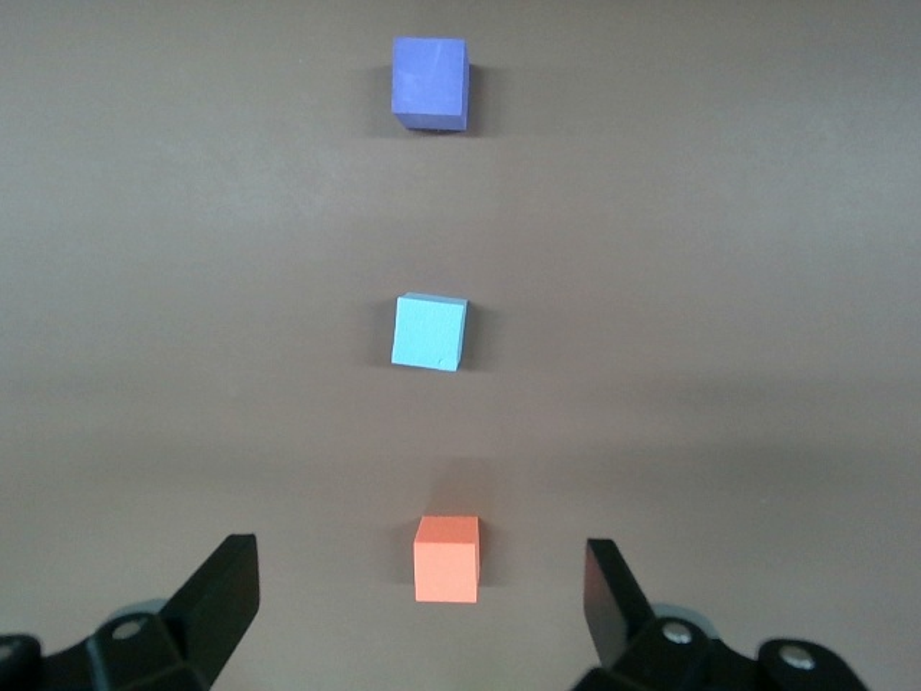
Q1. Ranking the orange block located at (445, 559) and the purple block located at (430, 84) by distance from the camera, which comes out farther?
A1. orange block

Q2. Tell me if the orange block located at (445, 559) is wider than 0.08 metres.
A2. no

Q3. From where this photo was taken, how far away is the blue block located at (430, 331), in meters? Digits only.
A3. 0.483

Q4. Before the grasp: does the blue block located at (430, 331) fit within a 0.1 metres grip aperture?
A4. yes

Q5. Measure the blue block located at (430, 331) to the orange block located at (445, 559), straight line. Use meters. Digits only.
A5. 0.223

